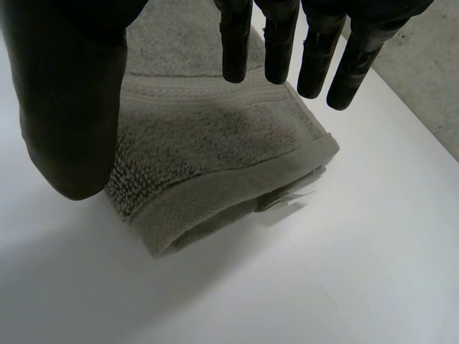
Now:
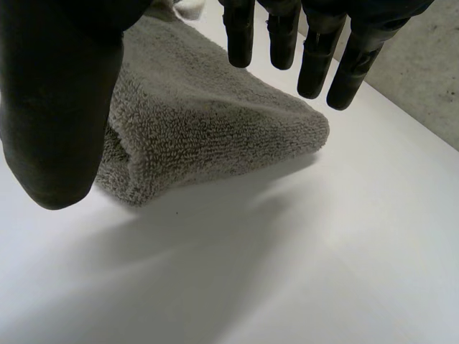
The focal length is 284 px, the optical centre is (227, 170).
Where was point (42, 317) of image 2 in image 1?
out of view
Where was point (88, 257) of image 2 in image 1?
out of view
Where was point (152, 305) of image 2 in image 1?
out of view
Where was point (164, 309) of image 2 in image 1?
out of view
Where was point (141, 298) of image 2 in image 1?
out of view
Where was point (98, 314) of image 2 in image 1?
out of view
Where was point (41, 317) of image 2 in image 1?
out of view
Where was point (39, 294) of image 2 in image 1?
out of view
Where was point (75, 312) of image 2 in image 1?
out of view
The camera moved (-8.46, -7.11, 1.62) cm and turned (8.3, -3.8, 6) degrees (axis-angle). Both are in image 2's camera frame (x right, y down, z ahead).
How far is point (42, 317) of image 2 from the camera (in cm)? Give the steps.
Match in image 1: out of view, so can't triangulate
Depth: about 11.8 cm
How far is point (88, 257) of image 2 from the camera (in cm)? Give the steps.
Match in image 1: out of view, so can't triangulate
Depth: about 14.1 cm
